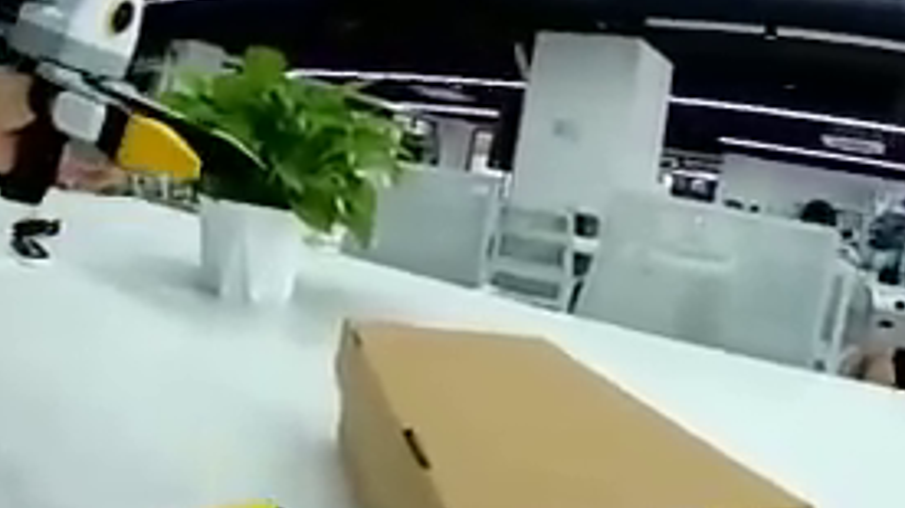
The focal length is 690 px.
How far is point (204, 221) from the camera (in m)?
0.891
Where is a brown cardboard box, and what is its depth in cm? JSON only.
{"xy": [509, 473], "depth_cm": 24.8}
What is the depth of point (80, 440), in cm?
37.5
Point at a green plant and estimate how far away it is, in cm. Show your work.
Location: (326, 149)
Endpoints: (258, 204), (297, 75)
Apparent size = sqrt((297 - 258)^2 + (204 - 75)^2) = 135 px
True size: about 17.7 cm
Distance = focal length * true size / apparent size = 690 * 17.7 / 135 = 90.5 cm
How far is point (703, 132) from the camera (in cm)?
505.0
